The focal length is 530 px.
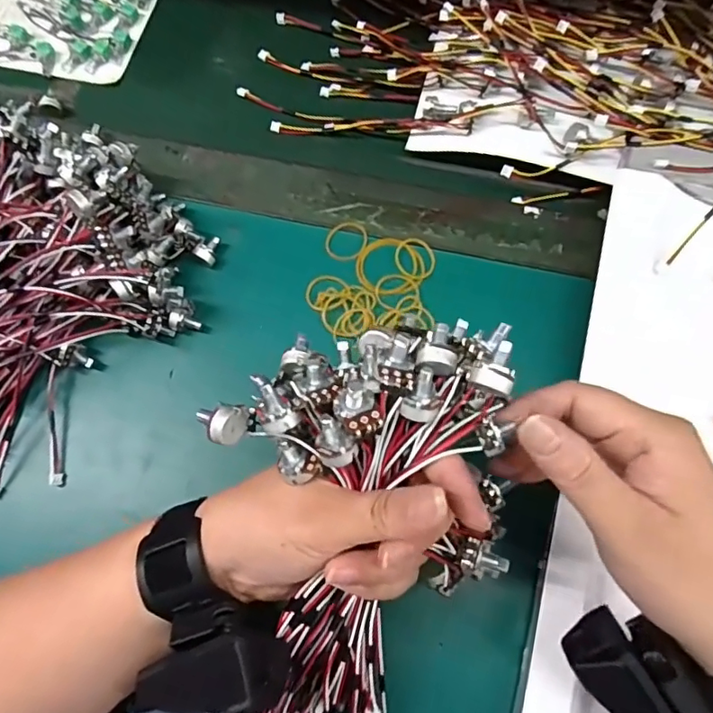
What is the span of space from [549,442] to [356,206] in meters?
0.245

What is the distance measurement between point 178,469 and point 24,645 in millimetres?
120

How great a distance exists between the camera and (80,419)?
13.84 inches

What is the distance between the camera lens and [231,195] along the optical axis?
393 millimetres

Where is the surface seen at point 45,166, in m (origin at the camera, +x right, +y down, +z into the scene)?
(-0.189, -0.115, 0.322)

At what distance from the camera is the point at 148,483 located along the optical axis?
334 mm

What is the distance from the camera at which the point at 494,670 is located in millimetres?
300

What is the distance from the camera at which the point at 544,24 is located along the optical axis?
38.7cm

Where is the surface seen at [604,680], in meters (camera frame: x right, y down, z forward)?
(0.106, 0.138, 0.227)

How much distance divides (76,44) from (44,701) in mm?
468

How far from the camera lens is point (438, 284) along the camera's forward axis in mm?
369

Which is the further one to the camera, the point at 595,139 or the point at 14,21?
the point at 14,21

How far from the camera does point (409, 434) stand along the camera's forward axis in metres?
0.226

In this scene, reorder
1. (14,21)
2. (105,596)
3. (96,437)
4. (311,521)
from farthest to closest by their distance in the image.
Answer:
(14,21) > (96,437) > (105,596) > (311,521)

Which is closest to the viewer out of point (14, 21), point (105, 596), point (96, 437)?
point (105, 596)

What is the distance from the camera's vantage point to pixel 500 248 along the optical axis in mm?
376

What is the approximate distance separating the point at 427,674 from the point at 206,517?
0.163 meters

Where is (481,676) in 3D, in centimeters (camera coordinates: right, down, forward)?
(7.0, 18.1, 29.9)

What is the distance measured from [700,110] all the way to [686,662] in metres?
0.358

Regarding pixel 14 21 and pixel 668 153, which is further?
pixel 14 21

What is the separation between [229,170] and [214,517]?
10.59 inches

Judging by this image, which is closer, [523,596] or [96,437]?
[523,596]

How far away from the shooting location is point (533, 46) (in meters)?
0.383
